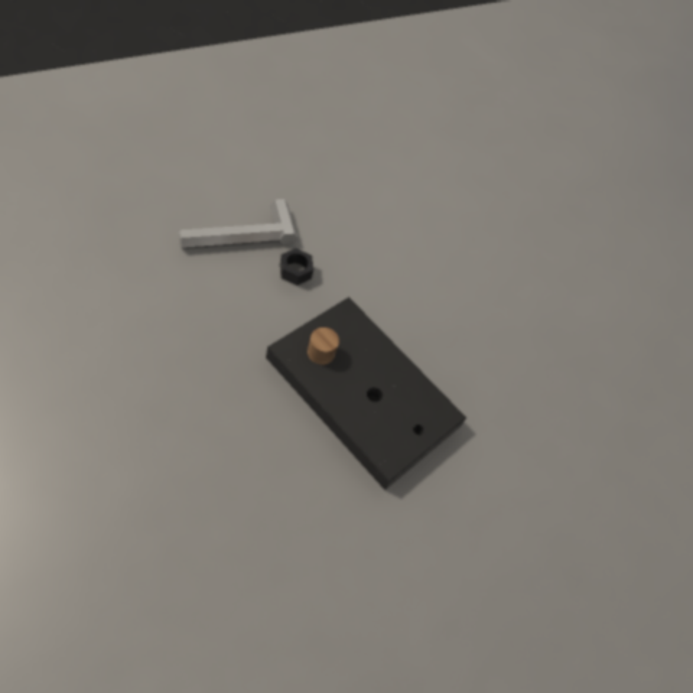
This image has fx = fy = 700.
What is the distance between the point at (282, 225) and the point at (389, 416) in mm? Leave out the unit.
97

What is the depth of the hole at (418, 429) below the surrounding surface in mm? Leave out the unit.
5

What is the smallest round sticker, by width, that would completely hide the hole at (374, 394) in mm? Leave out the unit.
6

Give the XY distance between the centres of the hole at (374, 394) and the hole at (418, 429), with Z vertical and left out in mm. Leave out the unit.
21

